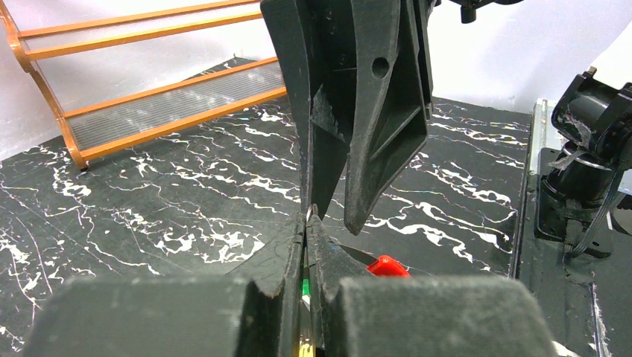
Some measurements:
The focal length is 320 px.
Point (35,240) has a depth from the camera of 36.8 centimeters.
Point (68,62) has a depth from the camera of 56.2 centimeters.
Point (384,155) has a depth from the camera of 17.7 centimeters.
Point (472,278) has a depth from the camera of 3.4 centimeters.
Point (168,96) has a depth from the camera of 65.4 centimeters.
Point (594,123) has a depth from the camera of 32.3 centimeters.
